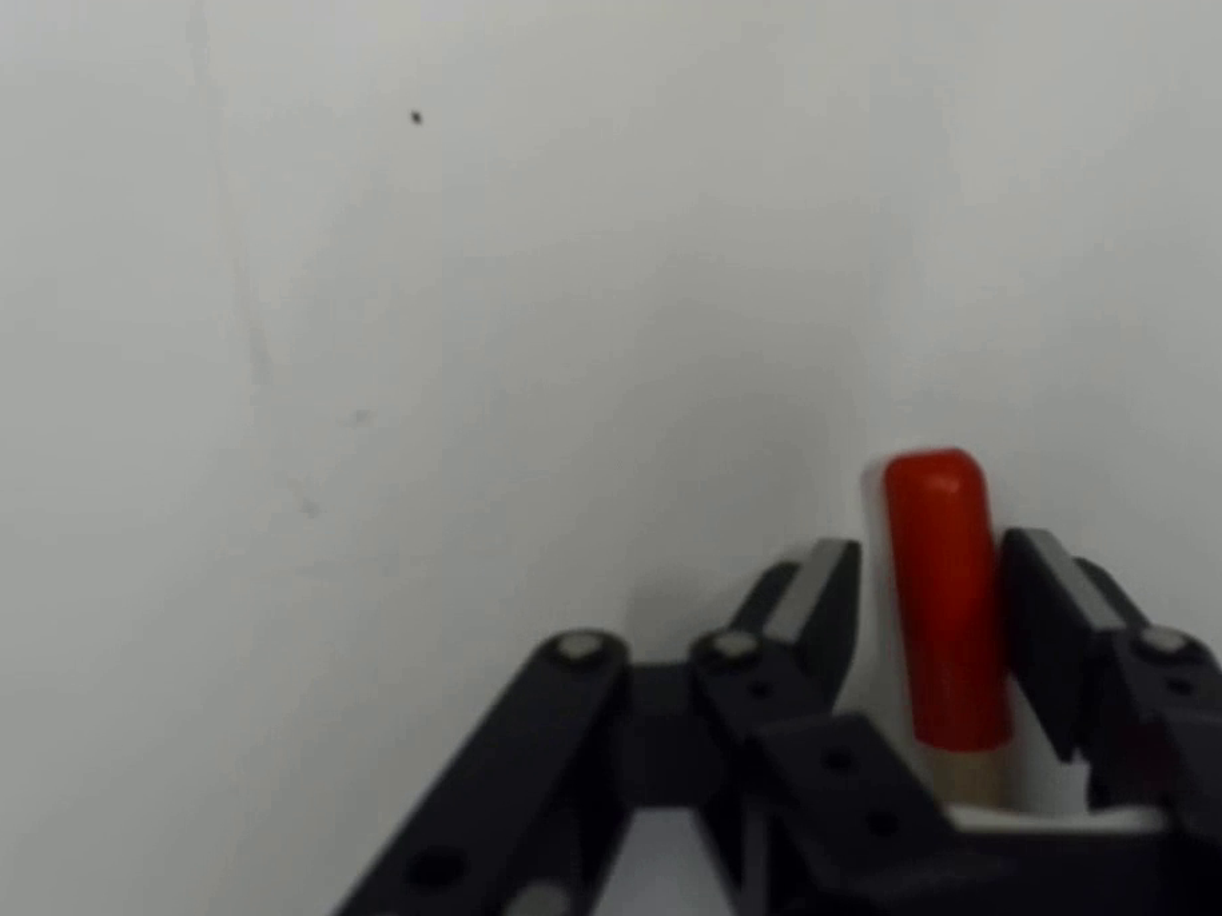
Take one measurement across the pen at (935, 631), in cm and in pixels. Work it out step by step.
Physical size ≈ 1.7 cm
Opposite edges: (897, 637), (1002, 623)
Size in the image = √((1002 − 897)² + (637 − 623)²) = 106 px
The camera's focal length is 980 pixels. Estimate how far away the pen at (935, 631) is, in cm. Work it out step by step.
Depth = focal length × physical size ÷ size in the image = 980 × 1.7 ÷ 106 = 15.7 cm
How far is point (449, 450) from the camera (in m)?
0.154
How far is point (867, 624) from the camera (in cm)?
16.6
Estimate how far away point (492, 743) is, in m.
0.106
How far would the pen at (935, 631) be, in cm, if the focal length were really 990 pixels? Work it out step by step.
Depth = focal length × physical size ÷ size in the image = 990 × 1.7 ÷ 106 = 15.9 cm
